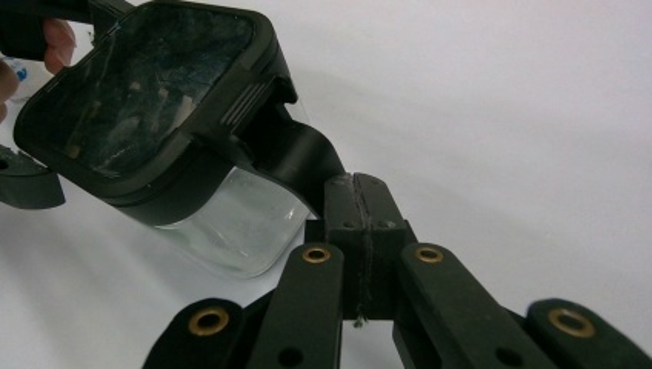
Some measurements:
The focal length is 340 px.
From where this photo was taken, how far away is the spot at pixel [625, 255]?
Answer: approx. 12.3 cm
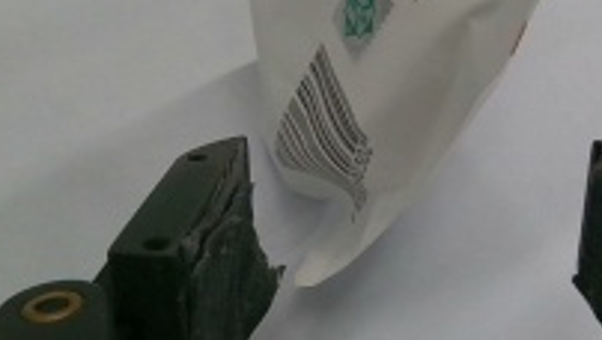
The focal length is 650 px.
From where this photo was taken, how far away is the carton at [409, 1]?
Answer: approx. 9.5 cm
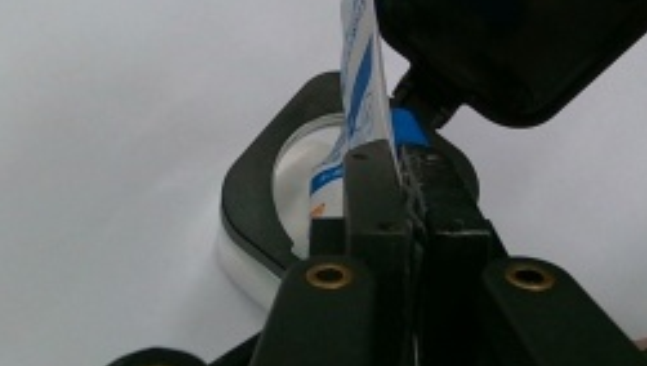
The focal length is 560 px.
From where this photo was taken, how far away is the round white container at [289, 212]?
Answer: approx. 18.3 cm
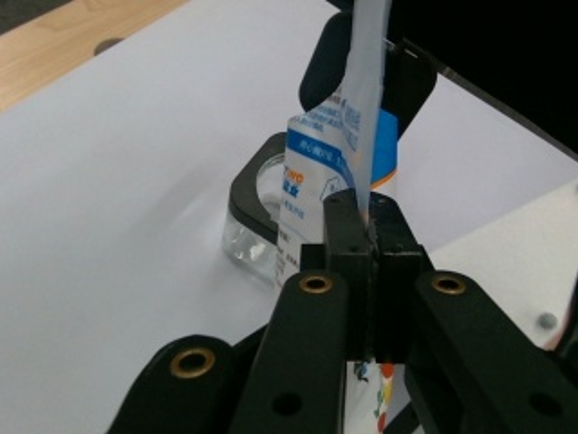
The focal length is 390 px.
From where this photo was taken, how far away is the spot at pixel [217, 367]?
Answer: approx. 5.9 cm
